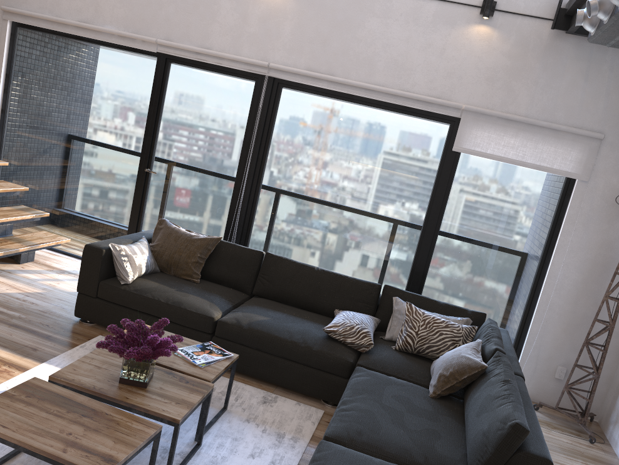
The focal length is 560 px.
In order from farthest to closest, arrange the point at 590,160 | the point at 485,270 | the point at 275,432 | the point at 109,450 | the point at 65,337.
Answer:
the point at 485,270, the point at 590,160, the point at 65,337, the point at 275,432, the point at 109,450

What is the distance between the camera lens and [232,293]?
4.27 m

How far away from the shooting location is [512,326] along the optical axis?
451cm

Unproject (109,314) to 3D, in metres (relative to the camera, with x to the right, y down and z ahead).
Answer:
(-1.40, 0.57, 3.90)

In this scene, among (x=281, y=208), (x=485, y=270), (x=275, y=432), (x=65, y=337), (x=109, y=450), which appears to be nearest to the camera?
(x=109, y=450)

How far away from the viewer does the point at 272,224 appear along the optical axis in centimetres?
491

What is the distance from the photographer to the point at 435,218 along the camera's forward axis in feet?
14.9

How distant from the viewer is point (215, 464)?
273 centimetres

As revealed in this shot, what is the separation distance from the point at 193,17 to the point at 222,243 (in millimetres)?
1969

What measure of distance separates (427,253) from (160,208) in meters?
2.45

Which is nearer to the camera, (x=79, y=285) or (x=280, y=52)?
(x=79, y=285)

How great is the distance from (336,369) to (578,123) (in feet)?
8.43

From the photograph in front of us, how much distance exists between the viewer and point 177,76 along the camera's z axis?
496 centimetres

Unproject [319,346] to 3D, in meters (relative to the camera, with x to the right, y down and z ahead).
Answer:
(0.07, 0.74, 3.61)

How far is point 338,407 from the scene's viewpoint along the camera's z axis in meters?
2.91

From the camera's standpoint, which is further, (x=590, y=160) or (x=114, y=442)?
(x=590, y=160)

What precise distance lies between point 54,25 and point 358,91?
287cm

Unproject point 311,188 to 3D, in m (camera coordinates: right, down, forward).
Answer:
(0.02, -0.38, 4.79)

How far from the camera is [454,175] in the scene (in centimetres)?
448

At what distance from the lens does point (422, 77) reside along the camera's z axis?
4380mm

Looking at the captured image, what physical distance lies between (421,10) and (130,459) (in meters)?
3.74

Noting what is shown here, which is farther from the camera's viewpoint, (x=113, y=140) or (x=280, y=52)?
(x=113, y=140)

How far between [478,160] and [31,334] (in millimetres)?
3495
